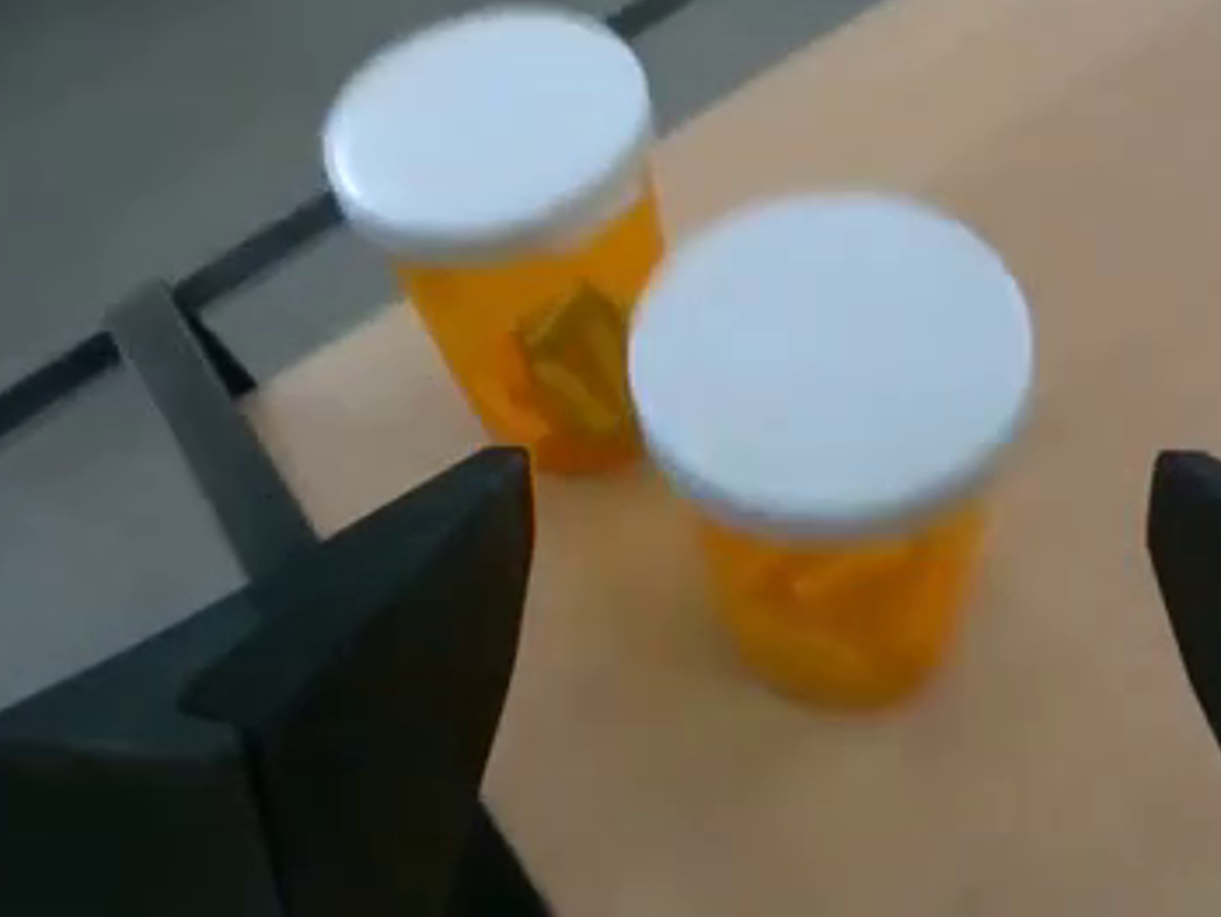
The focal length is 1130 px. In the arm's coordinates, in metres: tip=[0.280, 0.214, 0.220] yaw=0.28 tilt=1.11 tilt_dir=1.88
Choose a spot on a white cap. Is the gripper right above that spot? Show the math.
White cap: at (828, 326)
Spot straight below the gripper: (847, 530)
Gap right in the image ≈ 0.000 m
Gap up in the image ≈ 0.024 m
Image right, in the arm's axes = (cos(yaw), sin(yaw)) = (cos(0.28), sin(0.28)) = (0.961, 0.276)
Image up, in the arm's axes = (-sin(yaw), cos(yaw)) = (-0.276, 0.961)
Move = gap right × image right + gap up × image up = 0.000 × (0.961, 0.276) + 0.024 × (-0.276, 0.961) = (-0.007, 0.023) m
Target = tip + move = (0.280, 0.214) + (-0.007, 0.023) = (0.273, 0.237) m
Length of the move = √((-0.007)² + 0.023²) = 0.024 m
Lined up (within 0.02 m)? 0.024 ≥ 0.02, so no
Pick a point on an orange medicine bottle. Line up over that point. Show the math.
Orange medicine bottle: at (490, 116)
Spot straight below the gripper: (847, 530)
Gap right in the image ≈ -0.044 m
Gap up in the image ≈ 0.061 m
Image right, in the arm's axes = (cos(yaw), sin(yaw)) = (cos(0.28), sin(0.28)) = (0.961, 0.276)
Image up, in the arm's axes = (-sin(yaw), cos(yaw)) = (-0.276, 0.961)
Move = gap right × image right + gap up × image up = -0.044 × (0.961, 0.276) + 0.061 × (-0.276, 0.961) = (-0.059, 0.046) m
Target = tip + move = (0.280, 0.214) + (-0.059, 0.046) = (0.221, 0.260) m
Length of the move = √((-0.059)² + 0.046²) = 0.075 m
Lined up already (within 0.02 m)? 0.075 ≥ 0.02, so no
